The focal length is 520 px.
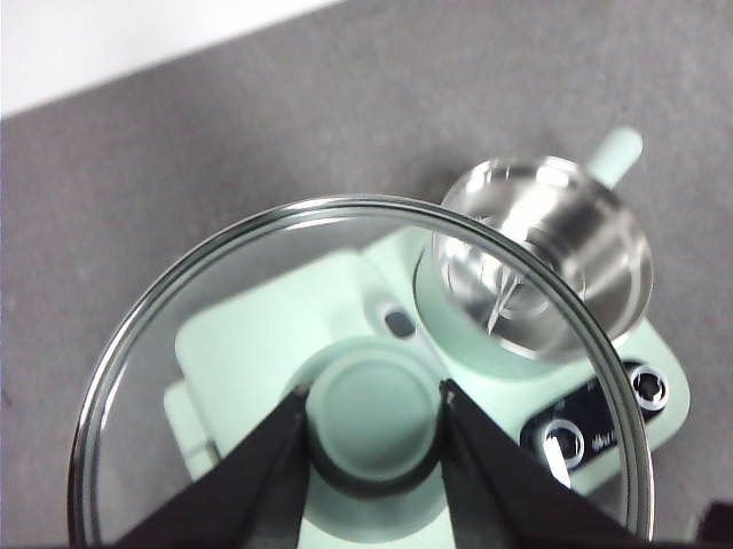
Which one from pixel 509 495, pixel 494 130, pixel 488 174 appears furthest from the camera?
pixel 494 130

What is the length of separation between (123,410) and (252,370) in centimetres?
14.6

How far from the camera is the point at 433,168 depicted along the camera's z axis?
55.0cm

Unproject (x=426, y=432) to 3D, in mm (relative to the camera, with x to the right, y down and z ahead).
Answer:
(10, 31, 103)

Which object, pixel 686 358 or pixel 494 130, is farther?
pixel 494 130

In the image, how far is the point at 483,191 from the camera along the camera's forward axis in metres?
0.39

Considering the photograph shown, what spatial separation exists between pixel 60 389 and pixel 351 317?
25.6 centimetres

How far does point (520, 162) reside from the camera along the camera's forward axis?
383 millimetres

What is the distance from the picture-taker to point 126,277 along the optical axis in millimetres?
475

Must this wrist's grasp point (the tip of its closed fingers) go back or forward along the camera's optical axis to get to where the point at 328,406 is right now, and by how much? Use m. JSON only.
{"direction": "back", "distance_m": 0.020}

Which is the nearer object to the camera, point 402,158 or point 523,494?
point 523,494

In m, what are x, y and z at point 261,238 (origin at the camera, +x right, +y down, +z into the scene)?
(-0.035, -0.011, 0.162)

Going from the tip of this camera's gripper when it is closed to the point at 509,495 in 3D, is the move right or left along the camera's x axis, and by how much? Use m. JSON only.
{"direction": "right", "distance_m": 0.018}

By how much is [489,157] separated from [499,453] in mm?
511

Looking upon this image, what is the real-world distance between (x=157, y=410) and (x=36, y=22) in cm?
35.7

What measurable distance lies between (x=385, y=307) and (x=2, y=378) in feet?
1.08

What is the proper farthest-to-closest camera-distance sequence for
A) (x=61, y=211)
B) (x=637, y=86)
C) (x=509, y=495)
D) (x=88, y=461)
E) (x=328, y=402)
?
(x=637, y=86), (x=61, y=211), (x=88, y=461), (x=328, y=402), (x=509, y=495)

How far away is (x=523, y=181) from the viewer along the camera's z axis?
1.291ft

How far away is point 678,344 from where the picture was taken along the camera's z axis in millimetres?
502

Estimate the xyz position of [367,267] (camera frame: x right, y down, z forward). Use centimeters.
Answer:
(-0.6, -0.6, 40.6)

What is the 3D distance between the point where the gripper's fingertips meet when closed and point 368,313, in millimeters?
264

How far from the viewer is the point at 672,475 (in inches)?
17.90

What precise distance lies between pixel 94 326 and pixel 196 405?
16.0 cm

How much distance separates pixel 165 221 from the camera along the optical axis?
499 millimetres

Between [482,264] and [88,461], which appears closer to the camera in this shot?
[88,461]

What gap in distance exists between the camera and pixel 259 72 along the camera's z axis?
576 mm

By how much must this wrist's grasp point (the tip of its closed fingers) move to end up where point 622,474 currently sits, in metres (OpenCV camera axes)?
(0.069, 0.027, 0.024)
